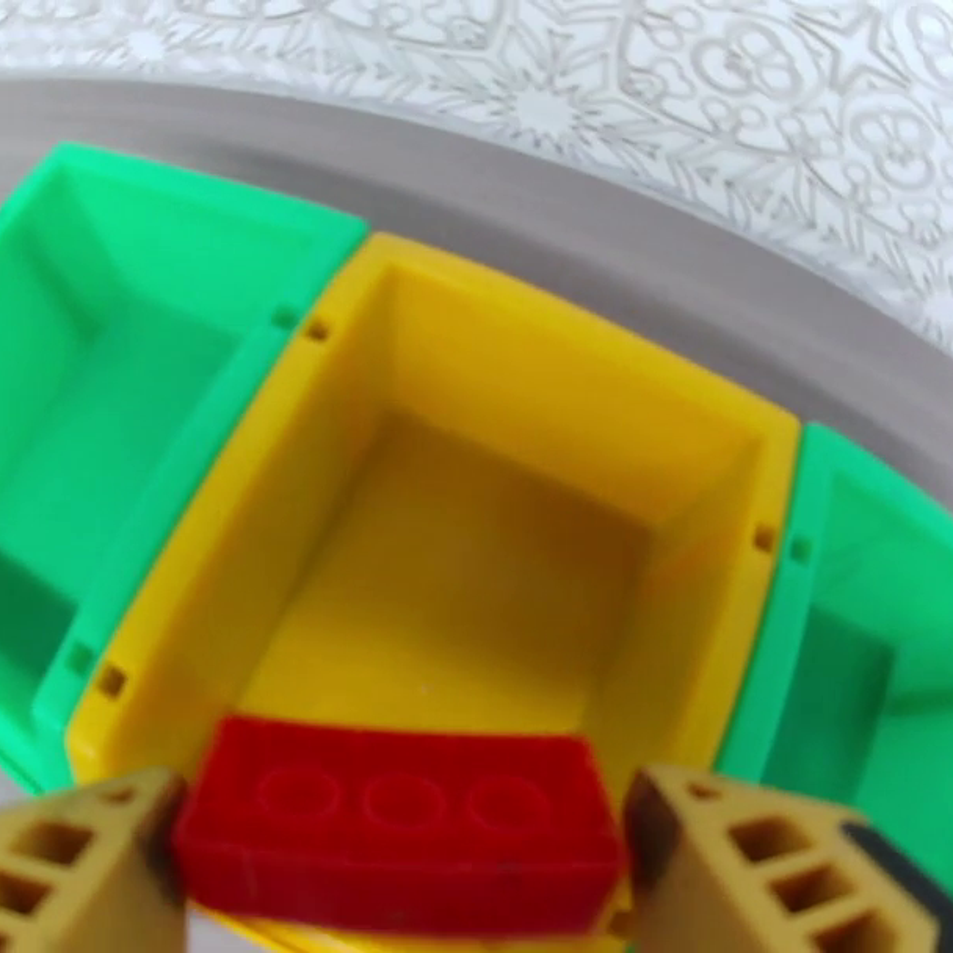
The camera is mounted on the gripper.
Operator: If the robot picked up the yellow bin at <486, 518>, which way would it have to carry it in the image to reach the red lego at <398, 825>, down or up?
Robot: down
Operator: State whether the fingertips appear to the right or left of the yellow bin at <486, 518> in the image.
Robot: left
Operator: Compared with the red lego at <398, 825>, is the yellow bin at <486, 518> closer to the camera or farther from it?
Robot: farther
